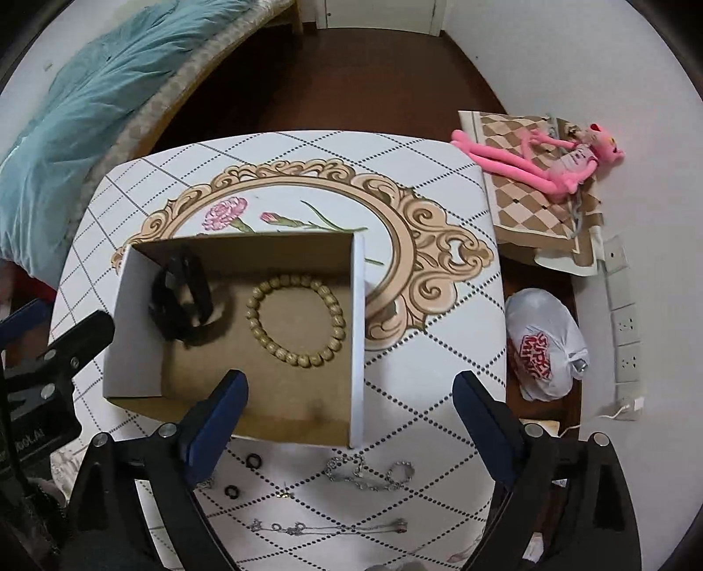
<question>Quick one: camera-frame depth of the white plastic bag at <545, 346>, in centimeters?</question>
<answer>It's about 46.5 cm away.</answer>
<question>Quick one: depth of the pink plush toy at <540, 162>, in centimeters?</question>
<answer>It's about 54.5 cm away.</answer>
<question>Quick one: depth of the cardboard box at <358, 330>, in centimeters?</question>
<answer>It's about 13.8 cm away.</answer>
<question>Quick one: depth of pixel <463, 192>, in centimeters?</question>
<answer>It's about 24.8 cm away.</answer>
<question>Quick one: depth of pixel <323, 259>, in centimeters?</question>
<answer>It's about 18.8 cm away.</answer>
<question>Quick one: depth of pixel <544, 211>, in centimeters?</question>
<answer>It's about 50.2 cm away.</answer>
